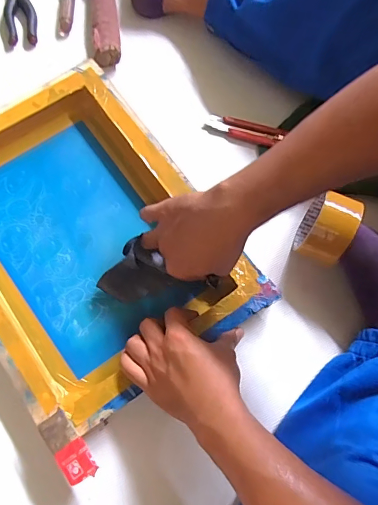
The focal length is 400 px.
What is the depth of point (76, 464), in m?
0.419
